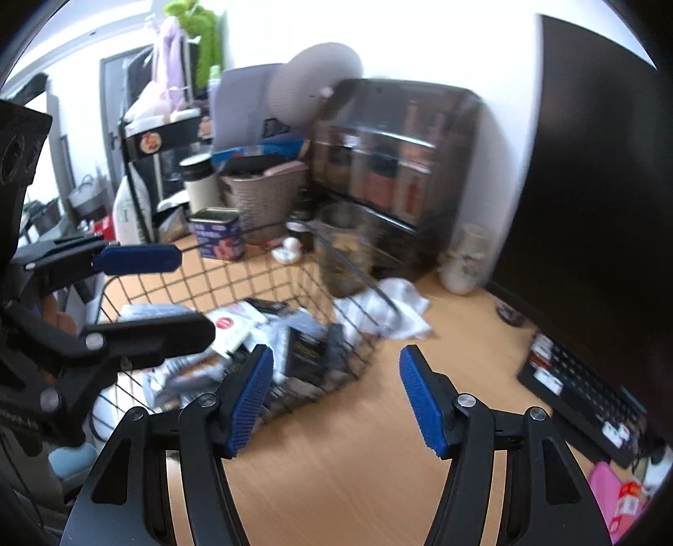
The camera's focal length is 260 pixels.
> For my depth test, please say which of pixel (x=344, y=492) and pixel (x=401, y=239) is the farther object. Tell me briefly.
Pixel (x=401, y=239), I'd say.
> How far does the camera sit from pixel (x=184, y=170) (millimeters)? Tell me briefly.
402mm from the camera.
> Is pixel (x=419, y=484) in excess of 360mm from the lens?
No
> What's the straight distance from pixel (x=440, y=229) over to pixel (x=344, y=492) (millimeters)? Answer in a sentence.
I get 386mm.
